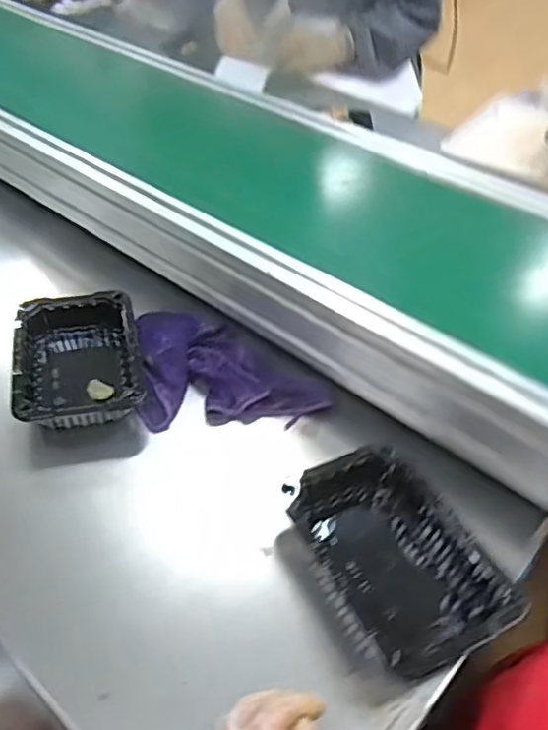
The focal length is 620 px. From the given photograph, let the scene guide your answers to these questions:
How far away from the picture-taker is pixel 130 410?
595mm

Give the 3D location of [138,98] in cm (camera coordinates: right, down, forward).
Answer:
(-33.6, -64.8, 157.0)

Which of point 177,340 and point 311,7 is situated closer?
point 177,340

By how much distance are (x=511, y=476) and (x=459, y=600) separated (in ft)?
0.380

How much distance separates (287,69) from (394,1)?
257mm

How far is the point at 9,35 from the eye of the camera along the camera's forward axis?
148.3cm

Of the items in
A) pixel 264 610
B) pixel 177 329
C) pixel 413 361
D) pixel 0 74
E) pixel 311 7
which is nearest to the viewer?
pixel 264 610

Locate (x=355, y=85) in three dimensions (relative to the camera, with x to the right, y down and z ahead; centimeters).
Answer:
(15.5, -53.5, 125.9)

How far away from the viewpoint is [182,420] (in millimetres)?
611

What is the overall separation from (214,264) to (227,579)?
32.5 cm

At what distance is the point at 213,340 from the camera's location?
0.667 m

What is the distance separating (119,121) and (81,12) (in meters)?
0.297

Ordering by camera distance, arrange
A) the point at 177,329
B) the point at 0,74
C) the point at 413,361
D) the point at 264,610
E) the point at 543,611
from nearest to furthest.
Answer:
the point at 264,610 → the point at 413,361 → the point at 177,329 → the point at 543,611 → the point at 0,74

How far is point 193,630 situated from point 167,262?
399mm

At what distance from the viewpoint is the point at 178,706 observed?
420 millimetres

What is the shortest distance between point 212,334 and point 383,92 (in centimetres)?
86.1

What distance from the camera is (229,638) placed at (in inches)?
18.14

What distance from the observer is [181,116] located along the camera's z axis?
154.3 centimetres

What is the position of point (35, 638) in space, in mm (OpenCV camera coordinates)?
(-175, 202, 432)

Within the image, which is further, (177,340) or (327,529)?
(177,340)

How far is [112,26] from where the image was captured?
1418mm

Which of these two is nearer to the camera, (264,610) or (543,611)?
(264,610)

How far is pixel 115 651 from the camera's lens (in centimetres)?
44.1
